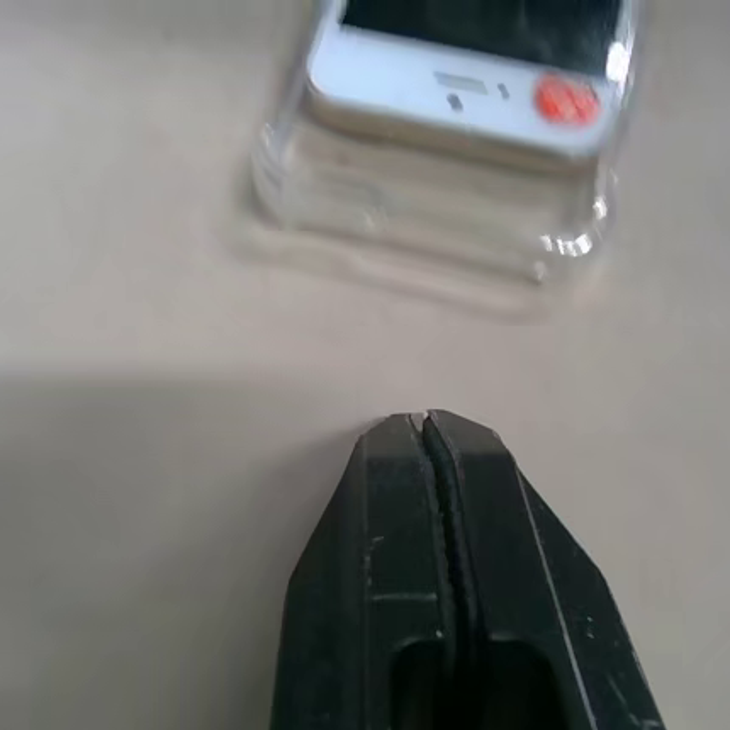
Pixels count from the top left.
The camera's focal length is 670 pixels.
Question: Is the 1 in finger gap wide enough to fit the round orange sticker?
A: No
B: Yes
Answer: B

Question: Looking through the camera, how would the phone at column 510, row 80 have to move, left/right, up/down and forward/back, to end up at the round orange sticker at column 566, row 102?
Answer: Right by 0.4 in / down by 0.2 in / back by 0.0 in

